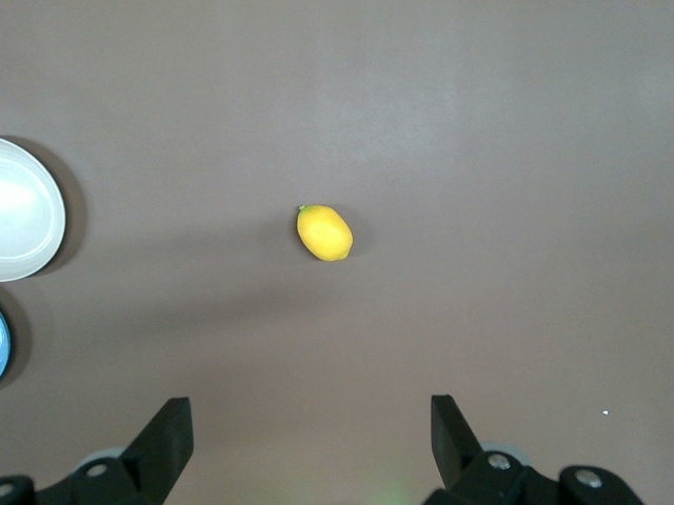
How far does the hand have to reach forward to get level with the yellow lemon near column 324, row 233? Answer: 398 mm.
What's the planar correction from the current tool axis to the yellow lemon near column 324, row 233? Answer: 5 mm to the left; 43 mm up.
